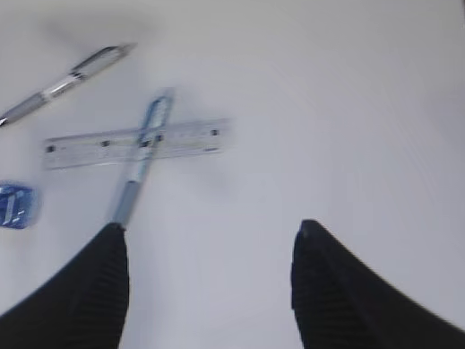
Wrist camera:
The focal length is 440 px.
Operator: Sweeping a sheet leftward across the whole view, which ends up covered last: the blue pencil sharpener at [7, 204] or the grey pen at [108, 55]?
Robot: the blue pencil sharpener
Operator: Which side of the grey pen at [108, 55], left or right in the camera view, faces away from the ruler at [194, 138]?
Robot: left
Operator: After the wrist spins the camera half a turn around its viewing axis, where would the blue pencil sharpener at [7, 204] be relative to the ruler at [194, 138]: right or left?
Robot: right
